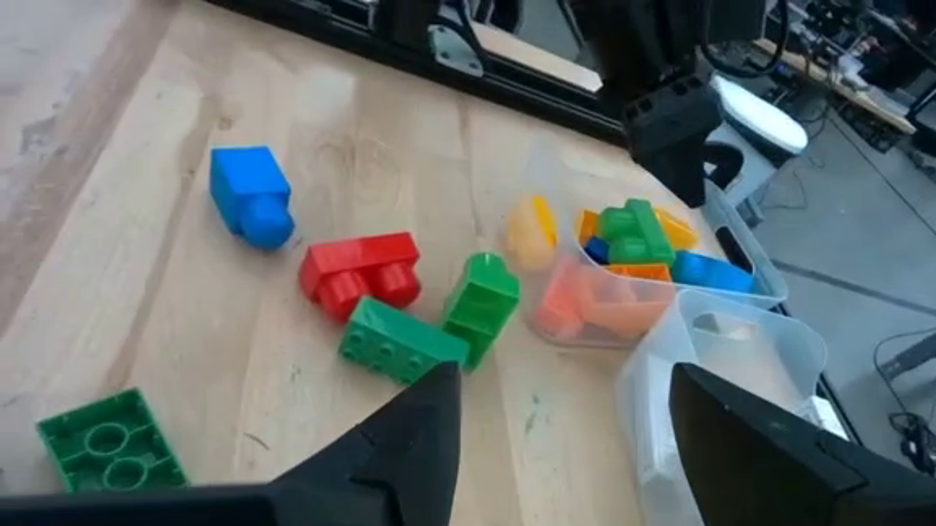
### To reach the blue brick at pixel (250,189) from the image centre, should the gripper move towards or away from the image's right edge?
away from

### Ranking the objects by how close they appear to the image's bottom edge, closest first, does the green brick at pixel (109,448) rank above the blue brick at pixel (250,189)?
yes

